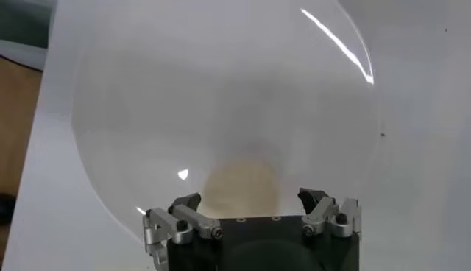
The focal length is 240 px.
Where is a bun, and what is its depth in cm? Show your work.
Position in the image: (241, 190)
Endpoints: (203, 188), (278, 188)
Size in pixels = 278 − 203 = 75 px
Physical size ≈ 8.3 cm
Distance = focal length × physical size / size in pixels = 240 × 8.3 / 75 = 26.6 cm
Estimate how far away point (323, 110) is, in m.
0.275
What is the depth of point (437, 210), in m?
0.298
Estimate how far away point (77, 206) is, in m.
0.251
